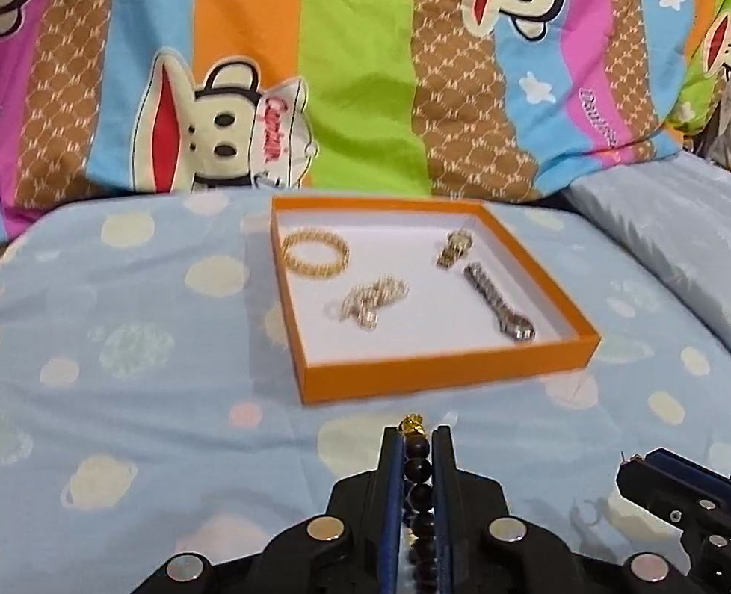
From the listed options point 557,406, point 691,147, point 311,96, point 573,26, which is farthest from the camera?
point 691,147

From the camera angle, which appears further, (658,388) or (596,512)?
(658,388)

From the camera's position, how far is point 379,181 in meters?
0.544

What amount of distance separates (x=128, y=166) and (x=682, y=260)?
629 millimetres

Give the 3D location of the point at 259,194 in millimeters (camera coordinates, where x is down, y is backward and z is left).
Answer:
(-103, -448, 107)

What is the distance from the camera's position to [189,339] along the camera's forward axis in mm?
284

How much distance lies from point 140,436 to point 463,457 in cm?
17.9

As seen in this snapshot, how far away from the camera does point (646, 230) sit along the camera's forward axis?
466mm

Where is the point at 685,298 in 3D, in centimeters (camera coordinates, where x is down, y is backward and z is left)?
(-0.2, -40.8, -34.1)

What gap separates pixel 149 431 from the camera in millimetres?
226

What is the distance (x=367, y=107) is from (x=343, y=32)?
0.105m

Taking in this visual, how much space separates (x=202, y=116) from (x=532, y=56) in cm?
49.2

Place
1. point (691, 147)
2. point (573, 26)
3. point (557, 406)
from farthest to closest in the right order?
point (691, 147) → point (573, 26) → point (557, 406)

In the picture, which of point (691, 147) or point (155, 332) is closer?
point (155, 332)

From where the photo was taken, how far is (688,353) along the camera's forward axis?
34.3 cm

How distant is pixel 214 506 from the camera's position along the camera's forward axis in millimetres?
199

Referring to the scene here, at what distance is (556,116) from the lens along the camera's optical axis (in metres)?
0.618

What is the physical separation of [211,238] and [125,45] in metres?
0.290

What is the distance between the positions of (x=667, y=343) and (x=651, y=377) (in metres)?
0.065

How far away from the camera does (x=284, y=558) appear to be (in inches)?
2.58

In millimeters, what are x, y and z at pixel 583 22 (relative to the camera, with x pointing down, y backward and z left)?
(-485, -626, -359)

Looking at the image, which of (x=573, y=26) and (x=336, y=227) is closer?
(x=336, y=227)

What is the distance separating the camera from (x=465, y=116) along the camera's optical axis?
57.1cm
